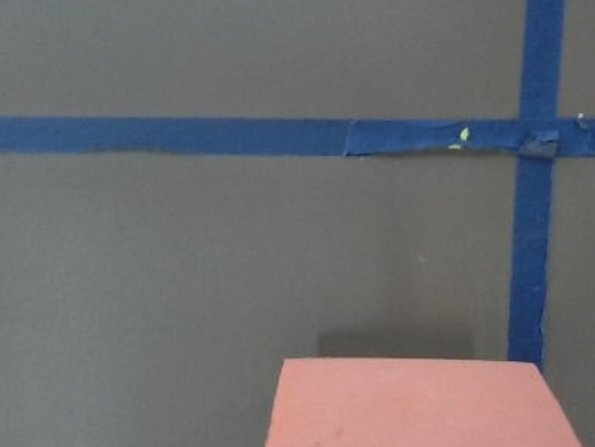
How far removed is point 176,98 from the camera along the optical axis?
0.198 meters

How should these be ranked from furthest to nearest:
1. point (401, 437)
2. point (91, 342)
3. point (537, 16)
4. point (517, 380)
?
point (91, 342)
point (537, 16)
point (517, 380)
point (401, 437)

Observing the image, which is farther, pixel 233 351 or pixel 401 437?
pixel 233 351

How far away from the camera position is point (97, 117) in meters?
0.201

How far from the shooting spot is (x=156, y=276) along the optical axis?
20.0 cm

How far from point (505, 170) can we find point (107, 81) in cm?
11.0

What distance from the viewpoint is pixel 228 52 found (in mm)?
196

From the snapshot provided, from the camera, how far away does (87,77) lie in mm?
202

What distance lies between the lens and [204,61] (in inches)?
7.75

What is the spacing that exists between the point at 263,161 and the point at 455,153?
0.051 m

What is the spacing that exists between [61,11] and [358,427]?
0.139m

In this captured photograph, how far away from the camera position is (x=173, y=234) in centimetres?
19.9

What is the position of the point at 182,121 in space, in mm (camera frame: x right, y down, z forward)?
(-31, -27, 198)

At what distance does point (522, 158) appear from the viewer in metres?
0.185

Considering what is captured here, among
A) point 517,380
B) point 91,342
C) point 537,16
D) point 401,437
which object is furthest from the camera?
point 91,342

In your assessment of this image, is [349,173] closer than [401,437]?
No

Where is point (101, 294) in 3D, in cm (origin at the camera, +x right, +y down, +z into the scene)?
(-5.4, 2.0, 20.3)

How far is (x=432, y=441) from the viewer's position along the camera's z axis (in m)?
0.128

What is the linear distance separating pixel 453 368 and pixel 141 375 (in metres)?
0.088

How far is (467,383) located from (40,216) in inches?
4.93

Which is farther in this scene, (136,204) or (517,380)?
(136,204)

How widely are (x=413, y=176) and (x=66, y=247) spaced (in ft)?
0.322

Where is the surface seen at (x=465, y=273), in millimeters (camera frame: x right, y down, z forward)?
(45, 13, 187)
